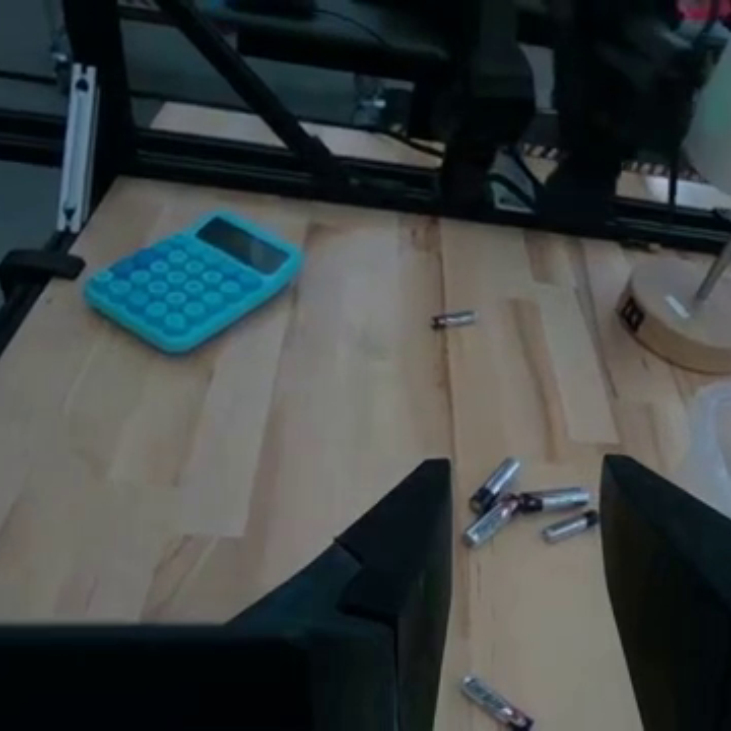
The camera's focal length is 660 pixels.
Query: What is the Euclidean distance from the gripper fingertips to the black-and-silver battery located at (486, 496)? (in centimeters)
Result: Around 35.0 centimetres.
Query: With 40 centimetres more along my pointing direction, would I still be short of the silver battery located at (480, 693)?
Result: No.
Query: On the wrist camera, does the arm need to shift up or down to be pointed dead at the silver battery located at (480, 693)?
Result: Down.
